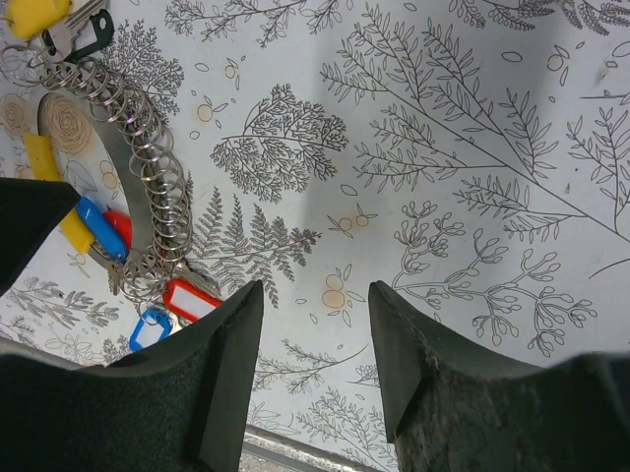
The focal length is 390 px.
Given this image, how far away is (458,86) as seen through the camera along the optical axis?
0.166m

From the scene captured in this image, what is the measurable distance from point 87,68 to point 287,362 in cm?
20.8

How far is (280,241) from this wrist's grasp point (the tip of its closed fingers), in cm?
6.9

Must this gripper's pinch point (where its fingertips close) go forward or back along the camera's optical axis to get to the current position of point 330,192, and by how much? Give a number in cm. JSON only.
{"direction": "forward", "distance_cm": 4.7}

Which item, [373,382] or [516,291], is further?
[373,382]

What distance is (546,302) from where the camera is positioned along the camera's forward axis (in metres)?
0.180

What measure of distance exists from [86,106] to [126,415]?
232 millimetres

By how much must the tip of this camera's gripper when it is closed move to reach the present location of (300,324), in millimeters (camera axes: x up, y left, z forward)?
(-30, 10, 74)

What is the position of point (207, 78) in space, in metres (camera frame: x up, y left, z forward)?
(0.084, 0.058, 0.199)

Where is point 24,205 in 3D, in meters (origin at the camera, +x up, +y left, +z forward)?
(0.018, 0.150, 0.194)

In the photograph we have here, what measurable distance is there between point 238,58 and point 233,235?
9.3cm

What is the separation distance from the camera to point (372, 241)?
0.197 metres

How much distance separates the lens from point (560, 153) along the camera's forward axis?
0.161m

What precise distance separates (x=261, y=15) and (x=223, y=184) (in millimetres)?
86

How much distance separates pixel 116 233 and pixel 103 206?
19mm

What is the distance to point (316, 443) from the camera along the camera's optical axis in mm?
246

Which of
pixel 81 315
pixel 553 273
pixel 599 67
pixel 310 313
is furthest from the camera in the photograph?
pixel 81 315

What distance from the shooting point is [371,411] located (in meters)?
0.226

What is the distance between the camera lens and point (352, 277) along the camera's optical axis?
206 millimetres

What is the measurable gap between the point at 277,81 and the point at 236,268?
106mm

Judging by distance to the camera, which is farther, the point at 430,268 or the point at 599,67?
the point at 430,268

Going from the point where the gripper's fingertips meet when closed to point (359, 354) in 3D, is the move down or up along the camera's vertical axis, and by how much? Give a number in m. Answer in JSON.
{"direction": "down", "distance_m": 0.046}

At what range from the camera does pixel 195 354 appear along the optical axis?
0.253 ft

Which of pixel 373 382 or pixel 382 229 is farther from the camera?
pixel 373 382

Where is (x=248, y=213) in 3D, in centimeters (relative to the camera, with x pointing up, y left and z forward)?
(1.5, 3.9, 21.4)

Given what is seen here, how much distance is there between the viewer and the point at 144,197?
231mm

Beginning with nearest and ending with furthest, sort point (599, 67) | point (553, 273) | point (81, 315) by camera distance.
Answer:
point (599, 67), point (553, 273), point (81, 315)
